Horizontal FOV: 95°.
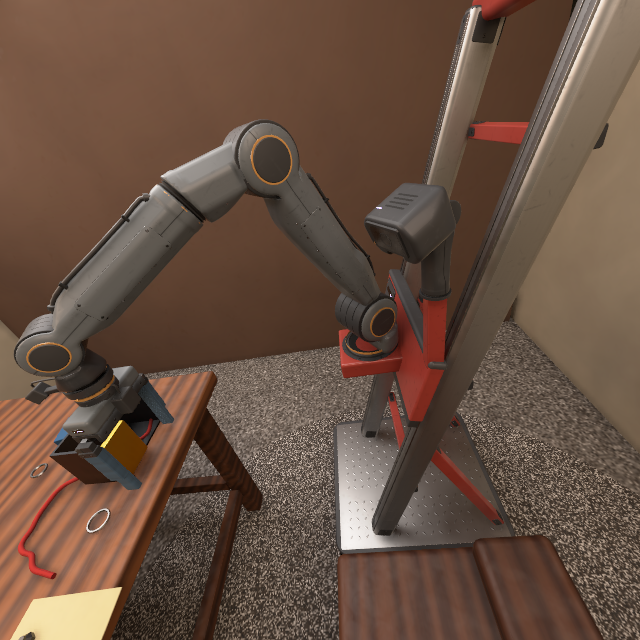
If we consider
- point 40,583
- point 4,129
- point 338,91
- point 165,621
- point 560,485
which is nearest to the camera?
point 40,583

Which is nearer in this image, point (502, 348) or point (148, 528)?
point (148, 528)

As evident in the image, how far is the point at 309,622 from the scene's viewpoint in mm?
1013

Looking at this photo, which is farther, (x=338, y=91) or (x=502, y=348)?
(x=502, y=348)

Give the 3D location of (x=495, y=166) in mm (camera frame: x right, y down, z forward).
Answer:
(912, -798, 1512)

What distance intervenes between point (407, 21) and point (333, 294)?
1334 millimetres

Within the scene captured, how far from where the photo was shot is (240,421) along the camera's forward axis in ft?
5.912

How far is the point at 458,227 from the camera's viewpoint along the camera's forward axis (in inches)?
66.62

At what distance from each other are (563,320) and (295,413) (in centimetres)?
157.3

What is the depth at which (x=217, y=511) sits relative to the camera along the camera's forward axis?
4.543ft

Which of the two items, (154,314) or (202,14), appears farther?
(154,314)

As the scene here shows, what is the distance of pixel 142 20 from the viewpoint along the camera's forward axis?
122.6 centimetres

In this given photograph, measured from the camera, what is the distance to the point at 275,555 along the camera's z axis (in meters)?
1.194

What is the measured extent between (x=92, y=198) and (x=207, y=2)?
1.115 metres

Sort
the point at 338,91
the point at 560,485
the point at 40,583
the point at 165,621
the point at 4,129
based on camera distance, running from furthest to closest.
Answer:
the point at 4,129
the point at 338,91
the point at 560,485
the point at 165,621
the point at 40,583

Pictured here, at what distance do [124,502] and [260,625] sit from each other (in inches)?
31.06

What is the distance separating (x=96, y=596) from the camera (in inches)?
20.95

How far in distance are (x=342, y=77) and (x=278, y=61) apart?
292 millimetres

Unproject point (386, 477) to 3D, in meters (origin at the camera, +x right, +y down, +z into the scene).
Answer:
(0.268, 0.635, 1.173)

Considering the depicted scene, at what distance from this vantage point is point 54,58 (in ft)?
4.261

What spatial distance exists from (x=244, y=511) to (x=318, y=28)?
7.088 ft

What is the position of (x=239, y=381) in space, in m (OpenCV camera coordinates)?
(-0.582, 0.445, 2.105)

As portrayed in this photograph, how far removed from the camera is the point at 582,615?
55.1 cm
